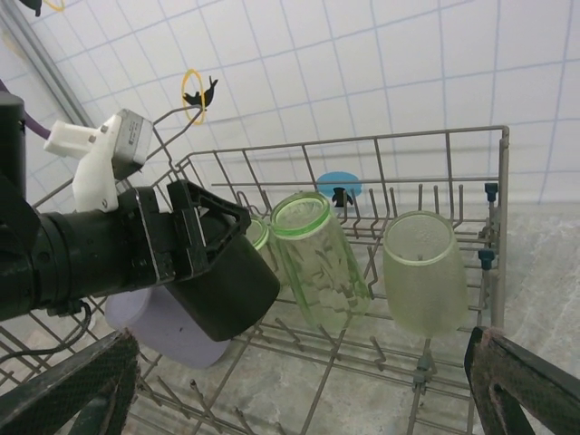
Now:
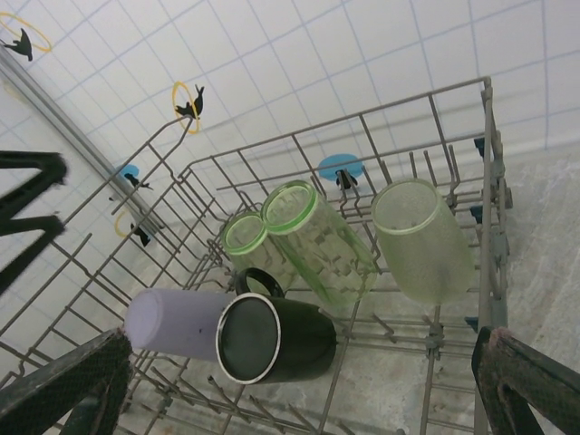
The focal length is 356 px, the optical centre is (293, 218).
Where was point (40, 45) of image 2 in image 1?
[51, 3]
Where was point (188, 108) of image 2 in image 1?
[196, 97]
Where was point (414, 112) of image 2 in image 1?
[423, 145]
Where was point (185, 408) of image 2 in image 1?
[148, 407]
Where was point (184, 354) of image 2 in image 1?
[158, 350]
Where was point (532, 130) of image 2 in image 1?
[530, 183]
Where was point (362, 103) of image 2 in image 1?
[374, 127]
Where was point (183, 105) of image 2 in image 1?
[192, 94]
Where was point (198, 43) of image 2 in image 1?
[222, 36]
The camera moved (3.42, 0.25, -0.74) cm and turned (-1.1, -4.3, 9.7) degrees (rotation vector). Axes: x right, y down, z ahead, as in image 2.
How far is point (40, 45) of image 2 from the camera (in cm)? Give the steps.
In image 1: (51, 3)
Lens distortion: small
With the camera's turn undone = (51, 3) rotated by (1.1, 4.3, -9.7) degrees = (55, 45)
Parallax in x = 55 - 40 = 15 px
Pixels from centre = 55 - 293 = -238 px
Depth = (focal length · move right - pixels from centre · move ahead) / parallax = (356 · 3.42 - (-238) · (-0.74)) / 15 = (1217.52 - 176.12) / 15 = 1041.4 / 15 = 69.4 cm
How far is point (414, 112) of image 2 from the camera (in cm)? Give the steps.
In image 1: (423, 145)
Lens distortion: small
With the camera's turn undone = (423, 145) rotated by (1.1, 4.3, -9.7) degrees = (439, 112)
Parallax in x = 439 - 414 = 25 px
Pixels from centre = 439 - 293 = 146 px
Depth = (focal length · move right - pixels from centre · move ahead) / parallax = (356 · 3.42 - 146 · (-0.74)) / 25 = (1217.52 - (-108.04)) / 25 = 1325.56 / 25 = 53.0 cm
